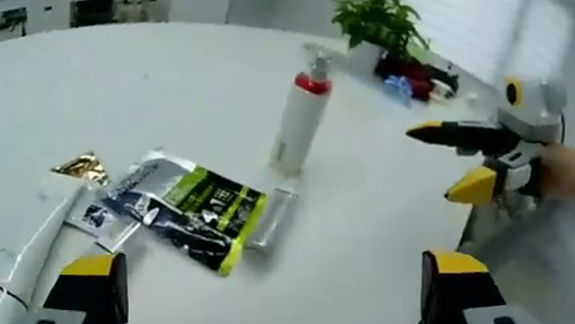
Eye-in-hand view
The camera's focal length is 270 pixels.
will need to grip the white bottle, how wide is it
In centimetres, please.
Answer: 4.5 cm
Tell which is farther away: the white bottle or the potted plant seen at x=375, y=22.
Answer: The potted plant
